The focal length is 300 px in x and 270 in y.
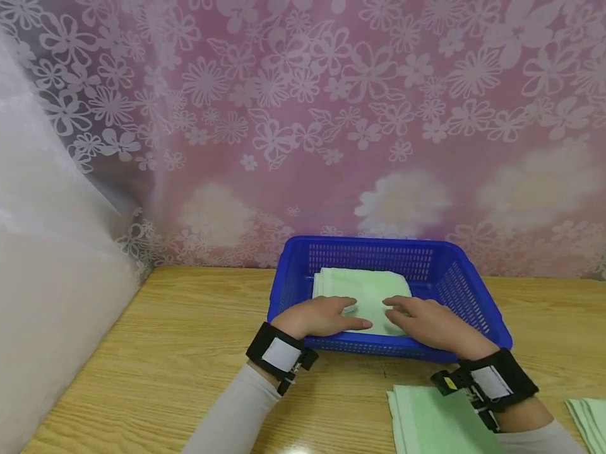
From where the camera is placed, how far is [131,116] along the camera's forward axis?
47.7cm

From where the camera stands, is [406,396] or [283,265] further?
[283,265]

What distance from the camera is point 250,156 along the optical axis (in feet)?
1.79

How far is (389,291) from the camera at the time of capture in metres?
0.59

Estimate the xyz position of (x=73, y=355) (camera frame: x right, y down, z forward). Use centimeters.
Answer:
(-37.5, 23.3, 46.8)

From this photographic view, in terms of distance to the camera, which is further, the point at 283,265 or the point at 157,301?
the point at 157,301

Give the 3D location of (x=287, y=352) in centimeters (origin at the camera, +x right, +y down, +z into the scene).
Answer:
(-1.9, 16.9, 37.0)

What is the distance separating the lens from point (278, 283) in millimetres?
550

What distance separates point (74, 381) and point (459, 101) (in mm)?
800

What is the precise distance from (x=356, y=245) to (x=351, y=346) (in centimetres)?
25.2

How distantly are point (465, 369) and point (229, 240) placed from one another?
497 millimetres

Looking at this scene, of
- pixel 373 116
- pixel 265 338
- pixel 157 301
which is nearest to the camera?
pixel 265 338

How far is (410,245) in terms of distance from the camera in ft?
2.10

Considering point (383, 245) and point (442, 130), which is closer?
point (442, 130)

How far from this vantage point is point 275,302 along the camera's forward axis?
0.51m

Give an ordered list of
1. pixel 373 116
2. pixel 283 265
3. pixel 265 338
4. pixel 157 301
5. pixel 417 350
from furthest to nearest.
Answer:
pixel 157 301
pixel 283 265
pixel 373 116
pixel 417 350
pixel 265 338

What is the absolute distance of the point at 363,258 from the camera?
65.9cm

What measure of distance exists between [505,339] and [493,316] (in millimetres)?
44

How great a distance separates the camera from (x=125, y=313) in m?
0.61

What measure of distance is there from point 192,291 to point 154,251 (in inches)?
5.89

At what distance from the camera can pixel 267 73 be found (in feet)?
1.52

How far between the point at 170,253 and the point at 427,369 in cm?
59.6

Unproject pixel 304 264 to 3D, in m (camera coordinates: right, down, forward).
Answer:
(0.004, 0.094, 0.683)
